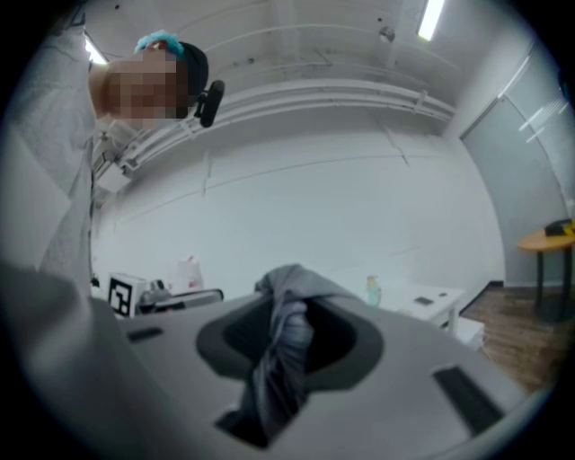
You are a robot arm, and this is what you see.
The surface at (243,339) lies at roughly 0.07 meters from the camera.
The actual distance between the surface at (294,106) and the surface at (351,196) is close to 1.15 meters.
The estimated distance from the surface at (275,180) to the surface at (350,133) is 1.20 meters.
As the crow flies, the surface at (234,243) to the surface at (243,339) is 1.29 meters.
